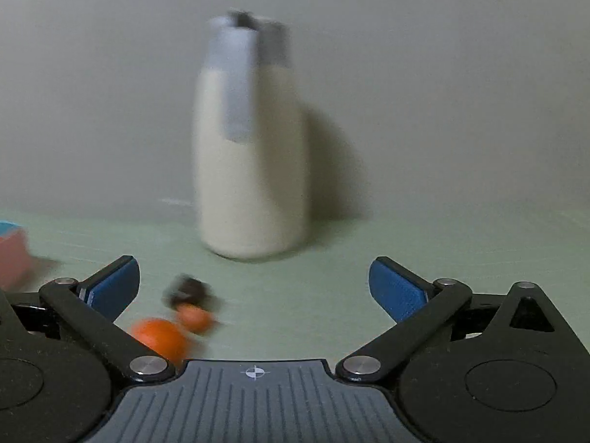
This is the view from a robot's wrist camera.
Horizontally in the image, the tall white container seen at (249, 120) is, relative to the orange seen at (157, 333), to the right.
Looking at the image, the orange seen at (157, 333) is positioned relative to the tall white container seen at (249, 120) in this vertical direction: down.
